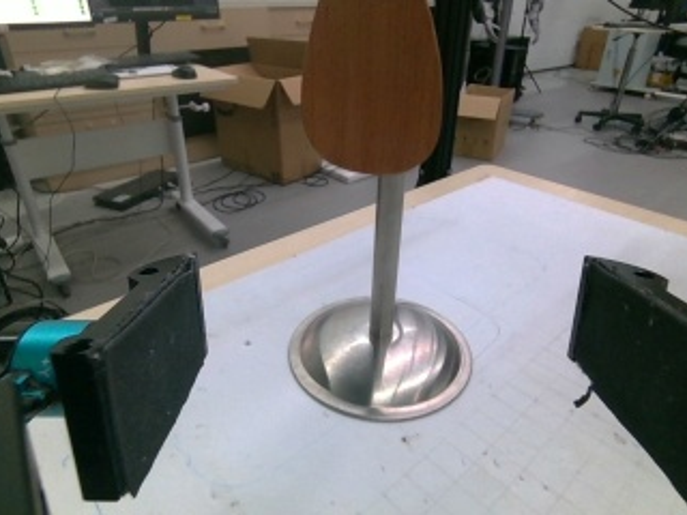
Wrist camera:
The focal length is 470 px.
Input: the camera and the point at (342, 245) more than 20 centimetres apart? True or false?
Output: True.
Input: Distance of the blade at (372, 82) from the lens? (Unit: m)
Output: That's 0.232 metres.
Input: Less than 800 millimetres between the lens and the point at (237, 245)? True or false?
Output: False.
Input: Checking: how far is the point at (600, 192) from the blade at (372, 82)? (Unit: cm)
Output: roughly 265.0 centimetres
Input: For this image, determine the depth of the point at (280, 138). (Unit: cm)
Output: About 236.9 centimetres.
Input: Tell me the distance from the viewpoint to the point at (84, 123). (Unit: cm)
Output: Around 208.2 centimetres.
